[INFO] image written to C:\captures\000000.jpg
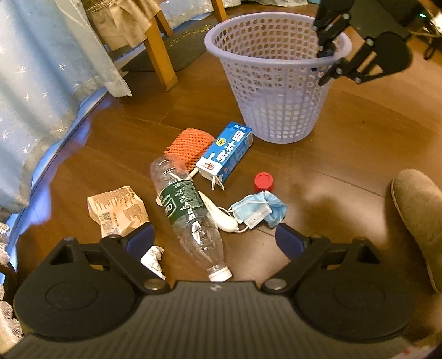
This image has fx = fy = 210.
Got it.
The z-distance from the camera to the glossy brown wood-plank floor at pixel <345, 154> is 35.2 centimeters.
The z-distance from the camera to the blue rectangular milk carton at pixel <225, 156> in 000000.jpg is 36.1 centimeters.
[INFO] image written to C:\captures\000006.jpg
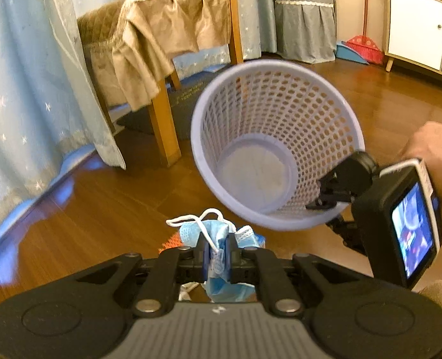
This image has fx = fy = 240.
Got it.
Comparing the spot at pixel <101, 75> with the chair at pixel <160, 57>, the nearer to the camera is the chair at pixel <160, 57>.
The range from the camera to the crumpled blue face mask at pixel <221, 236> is 12.8 centimeters.
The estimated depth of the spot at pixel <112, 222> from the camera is 49.0 centimeters.
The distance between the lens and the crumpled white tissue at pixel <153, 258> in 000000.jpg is 29.4 centimeters.
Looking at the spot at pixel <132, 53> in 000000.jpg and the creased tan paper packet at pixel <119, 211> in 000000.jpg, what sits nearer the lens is the creased tan paper packet at pixel <119, 211> in 000000.jpg.
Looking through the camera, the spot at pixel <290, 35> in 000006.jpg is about 113.8 centimeters away.
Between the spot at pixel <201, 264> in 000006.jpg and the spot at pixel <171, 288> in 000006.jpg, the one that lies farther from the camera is the spot at pixel <201, 264> in 000006.jpg.
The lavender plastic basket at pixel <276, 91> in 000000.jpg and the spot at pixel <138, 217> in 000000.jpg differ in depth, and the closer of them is the lavender plastic basket at pixel <276, 91> in 000000.jpg.
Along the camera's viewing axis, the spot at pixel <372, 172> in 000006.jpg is 18.3 centimeters out.
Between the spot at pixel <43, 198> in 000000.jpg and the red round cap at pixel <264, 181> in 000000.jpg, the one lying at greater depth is the spot at pixel <43, 198> in 000000.jpg.
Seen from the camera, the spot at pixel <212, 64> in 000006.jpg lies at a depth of 113.3 centimeters.
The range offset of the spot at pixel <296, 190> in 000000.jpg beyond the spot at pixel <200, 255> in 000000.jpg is 6.0 centimeters.
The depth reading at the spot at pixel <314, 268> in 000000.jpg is 6.9 centimeters.
